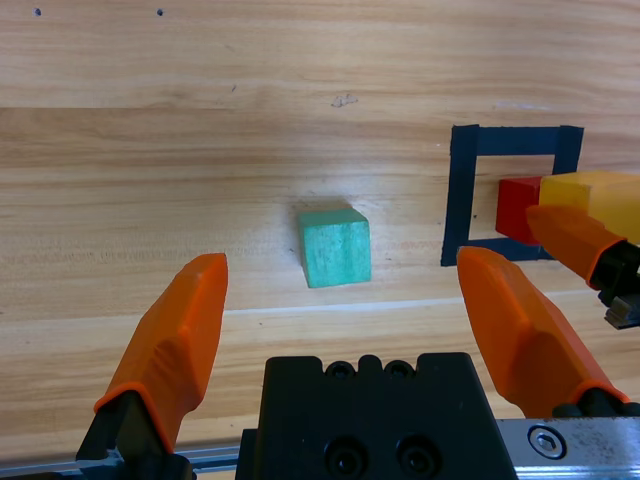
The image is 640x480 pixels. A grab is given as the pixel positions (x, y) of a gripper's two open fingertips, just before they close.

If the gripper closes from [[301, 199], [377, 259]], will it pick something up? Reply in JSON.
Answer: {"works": true}

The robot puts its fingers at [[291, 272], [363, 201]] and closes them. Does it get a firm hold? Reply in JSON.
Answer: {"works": true}

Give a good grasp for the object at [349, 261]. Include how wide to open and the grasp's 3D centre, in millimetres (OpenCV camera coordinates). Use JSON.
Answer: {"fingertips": [[284, 247], [374, 236]], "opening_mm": 63, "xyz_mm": [8, -1, 272]}

